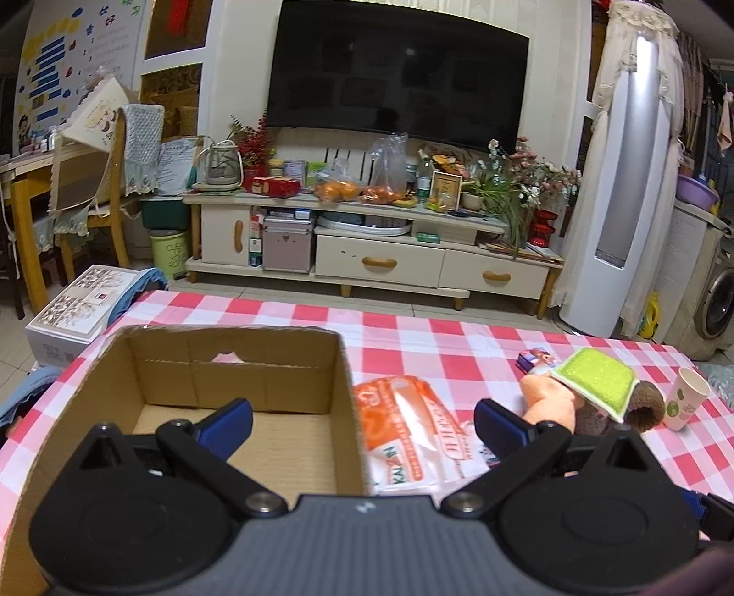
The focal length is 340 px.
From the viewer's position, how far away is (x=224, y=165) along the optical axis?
129.1 centimetres

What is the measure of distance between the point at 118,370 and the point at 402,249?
118.5 centimetres

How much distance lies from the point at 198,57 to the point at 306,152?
2.678 ft

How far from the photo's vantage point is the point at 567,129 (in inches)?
51.42

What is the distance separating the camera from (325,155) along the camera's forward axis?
4.616ft

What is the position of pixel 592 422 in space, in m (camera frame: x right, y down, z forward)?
(0.244, 0.109, 0.299)

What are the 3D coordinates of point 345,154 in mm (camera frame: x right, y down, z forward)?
(-88, -747, 1406)

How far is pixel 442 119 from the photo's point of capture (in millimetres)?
1293

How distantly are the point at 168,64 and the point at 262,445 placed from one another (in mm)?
1916

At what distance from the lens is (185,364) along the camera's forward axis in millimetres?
276

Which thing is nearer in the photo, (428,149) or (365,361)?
(365,361)

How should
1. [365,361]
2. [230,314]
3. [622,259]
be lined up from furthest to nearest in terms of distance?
1. [622,259]
2. [230,314]
3. [365,361]

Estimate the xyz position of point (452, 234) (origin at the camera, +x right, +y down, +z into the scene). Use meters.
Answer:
(0.356, -0.357, 1.347)

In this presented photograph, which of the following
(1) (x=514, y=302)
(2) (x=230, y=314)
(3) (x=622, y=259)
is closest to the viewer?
(2) (x=230, y=314)

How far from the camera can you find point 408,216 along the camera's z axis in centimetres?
127.0

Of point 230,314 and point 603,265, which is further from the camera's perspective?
point 603,265

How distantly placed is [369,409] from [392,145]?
122.9cm

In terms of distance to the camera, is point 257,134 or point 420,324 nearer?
point 420,324

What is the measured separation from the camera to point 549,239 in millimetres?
1524

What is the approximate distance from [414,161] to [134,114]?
1.248m

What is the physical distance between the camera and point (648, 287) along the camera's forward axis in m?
1.204

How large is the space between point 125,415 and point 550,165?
5.713ft

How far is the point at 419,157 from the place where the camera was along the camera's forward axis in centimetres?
139.5
